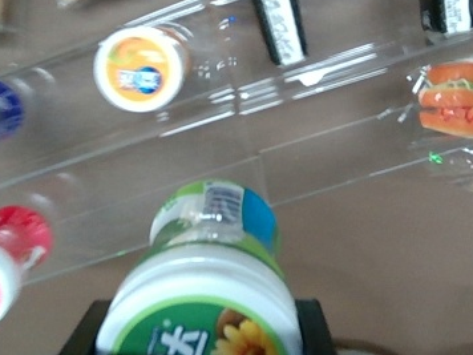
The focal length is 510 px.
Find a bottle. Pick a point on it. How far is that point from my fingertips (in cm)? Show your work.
Where the fingertips would meet: pixel (210, 319), depth ≈ 15.5 cm
Bottle: pixel (199, 335), depth ≈ 12.5 cm
Ahead = object depth − fingertip depth = 12.5 − 15.5 = -3.0 cm
Right of the fingertips ≈ -0.1 cm
Down from the fingertips ≈ -0.6 cm
Straight-line distance = √(ahead² + right² + down²) = √((-3.0)² + (-0.1)² + (-0.6)²) = 3.1 cm
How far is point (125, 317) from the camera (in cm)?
12.5
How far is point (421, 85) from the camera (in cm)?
36.0
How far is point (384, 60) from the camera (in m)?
0.50
